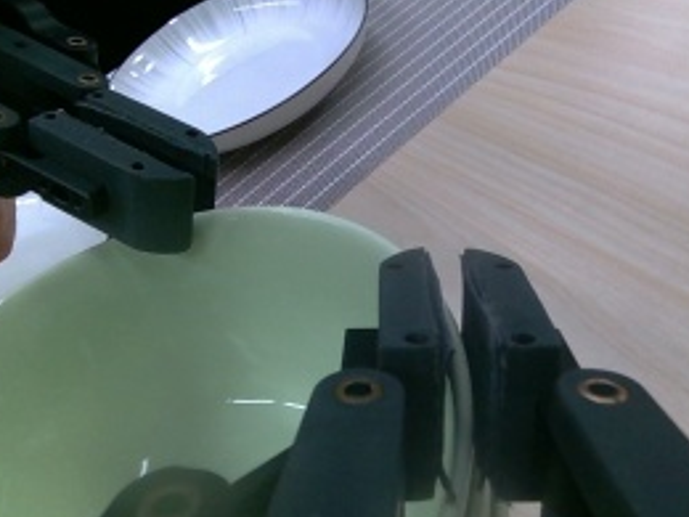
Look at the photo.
* **depth at the spot at pixel column 303, row 1:** 407 mm.
* **which nearer the spot at pixel column 406, row 57 or the spot at pixel column 451, row 491:** The spot at pixel column 451, row 491.
* **the spot at pixel column 518, row 399 camera depth:** 75 mm.
* **the spot at pixel column 685, row 343 camera range:** 181 mm.
